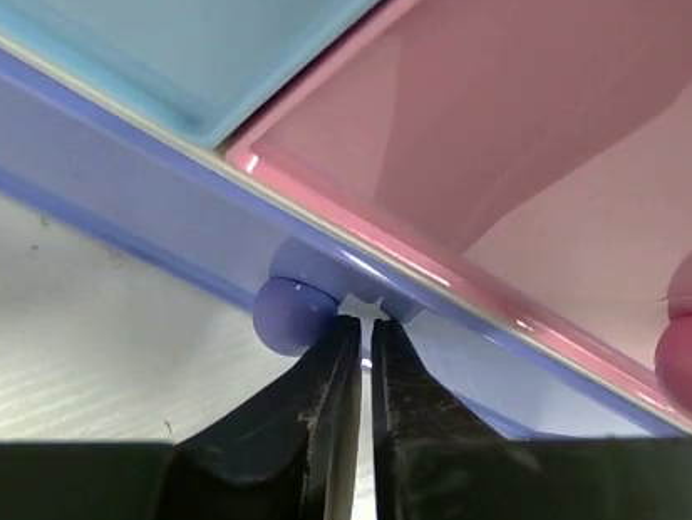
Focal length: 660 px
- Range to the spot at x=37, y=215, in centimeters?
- roughly 16.2 centimeters
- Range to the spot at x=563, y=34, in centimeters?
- roughly 6.1 centimeters
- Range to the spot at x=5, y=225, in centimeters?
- roughly 15.9 centimeters
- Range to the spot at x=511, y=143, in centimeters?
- roughly 7.8 centimeters
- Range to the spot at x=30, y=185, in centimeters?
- roughly 14.4 centimeters
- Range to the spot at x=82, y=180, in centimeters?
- roughly 13.0 centimeters
